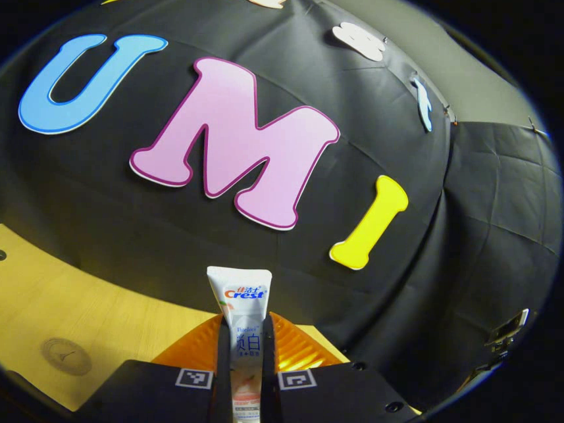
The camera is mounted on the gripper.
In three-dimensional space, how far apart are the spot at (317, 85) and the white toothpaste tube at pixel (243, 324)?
0.51m.
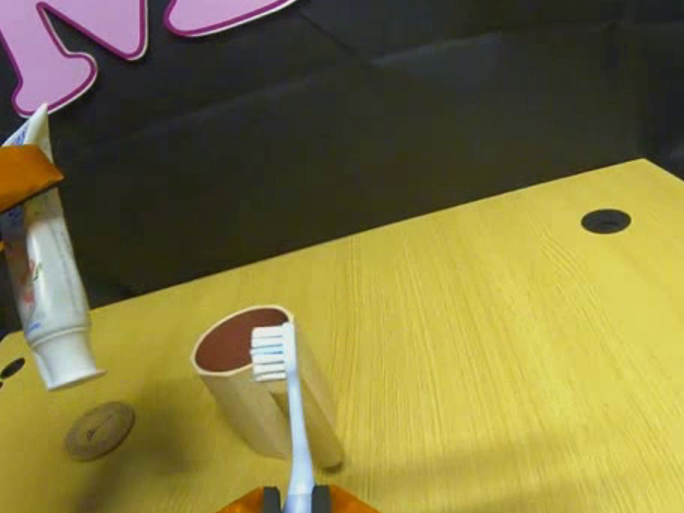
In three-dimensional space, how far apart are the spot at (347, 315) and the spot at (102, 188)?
0.34m.
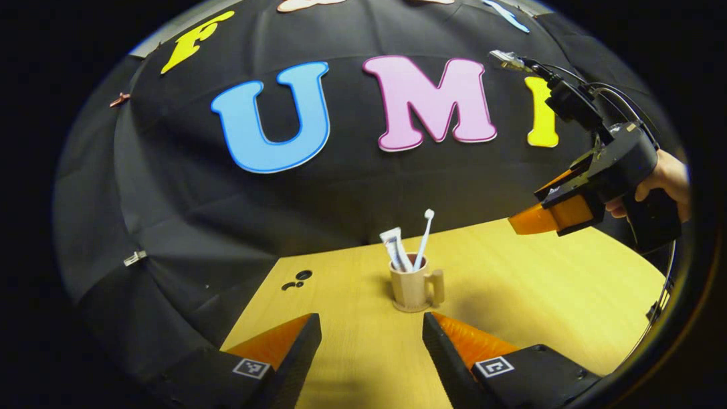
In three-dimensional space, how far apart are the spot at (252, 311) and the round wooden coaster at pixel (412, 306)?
0.39m.
